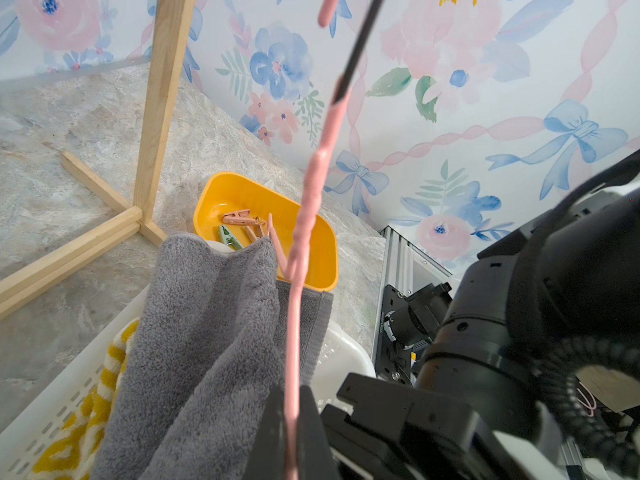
The striped towel located at 91,415 is at a depth of 179 millimeters.
A string stretched from the striped towel located at 91,415 to the yellow bin located at 219,186 would measure 333 millimeters.
The camera sees the yellow bin located at 219,186 at a depth of 440 millimeters.
By my estimate, the surface at 154,448 is 155 millimeters from the camera.
Between the surface at 573,301 and the surface at 540,204, the one closer to the camera is the surface at 573,301.
In this image, the depth of the surface at 247,83 is roughly 665 millimeters.
For the surface at 332,346 versus the surface at 475,33, closer to the camera is the surface at 332,346.
